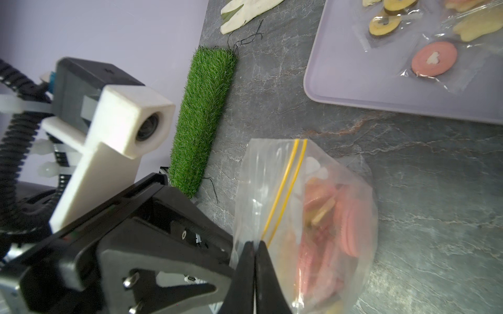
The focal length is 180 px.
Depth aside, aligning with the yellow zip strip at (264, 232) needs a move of 0.6cm to the right and 1.5cm up.
